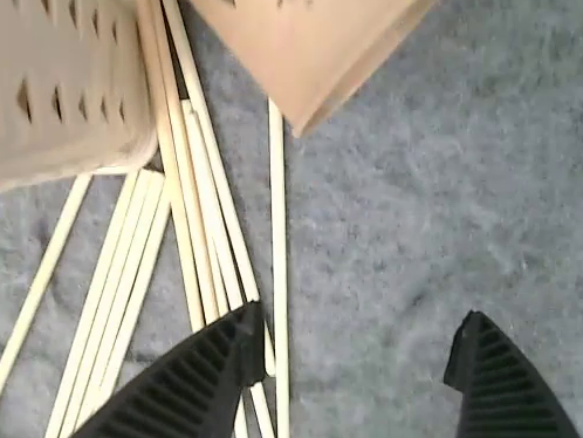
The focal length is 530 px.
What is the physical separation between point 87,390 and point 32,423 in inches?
1.45

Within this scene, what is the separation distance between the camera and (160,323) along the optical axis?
24.4cm

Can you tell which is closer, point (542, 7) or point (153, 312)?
point (542, 7)

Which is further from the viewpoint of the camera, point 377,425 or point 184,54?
point 377,425

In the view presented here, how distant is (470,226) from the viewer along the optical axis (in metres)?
0.225

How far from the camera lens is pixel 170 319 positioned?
0.243 meters

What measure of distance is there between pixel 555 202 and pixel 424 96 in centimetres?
7.2

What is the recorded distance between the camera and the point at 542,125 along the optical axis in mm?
215

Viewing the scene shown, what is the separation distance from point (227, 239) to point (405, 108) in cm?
9.4

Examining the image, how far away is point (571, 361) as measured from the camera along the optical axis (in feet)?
0.775

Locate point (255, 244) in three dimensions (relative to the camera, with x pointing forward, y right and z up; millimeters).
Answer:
(234, -16, -11)

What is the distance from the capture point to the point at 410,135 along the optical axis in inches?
8.64

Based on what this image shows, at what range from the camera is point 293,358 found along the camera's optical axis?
0.244 m

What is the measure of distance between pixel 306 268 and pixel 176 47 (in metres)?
0.107

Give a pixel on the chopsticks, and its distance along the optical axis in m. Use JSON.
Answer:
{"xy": [206, 213], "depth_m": 0.230}

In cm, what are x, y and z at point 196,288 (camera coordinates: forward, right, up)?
(23.6, -4.3, -3.1)

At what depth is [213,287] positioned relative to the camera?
235 mm
